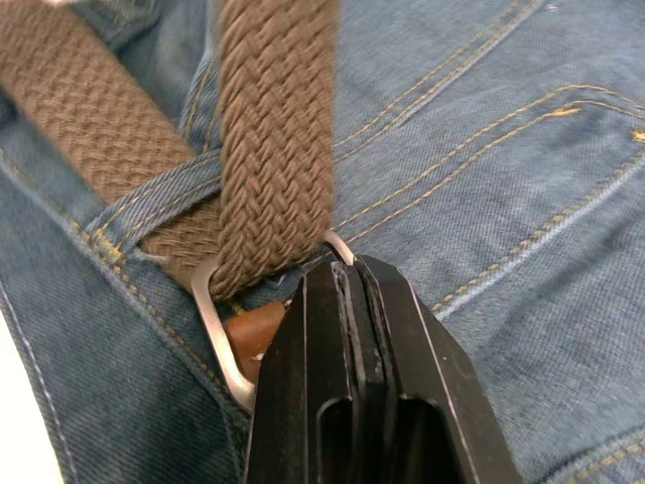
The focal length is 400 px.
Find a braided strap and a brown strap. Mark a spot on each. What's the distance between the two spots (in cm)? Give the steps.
Braided strap: pixel (276, 42), depth ≈ 7.8 cm
Brown strap: pixel (61, 76), depth ≈ 12.7 cm
Gap across the image ≈ 7.7 cm
Depth gap = 12.7 - 7.8 = 4.9 cm
Total distance = sqrt(gap across the image^2 + depth gap^2) = sqrt(7.7^2 + 4.9^2) = 9.1 cm
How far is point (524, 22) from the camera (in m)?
0.170
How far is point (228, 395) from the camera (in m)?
0.090
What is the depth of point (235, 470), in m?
0.086
